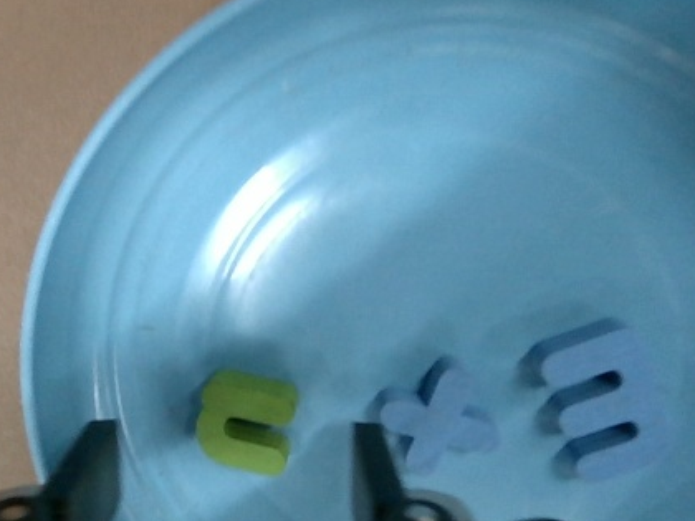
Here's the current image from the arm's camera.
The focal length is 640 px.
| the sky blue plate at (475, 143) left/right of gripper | Right |
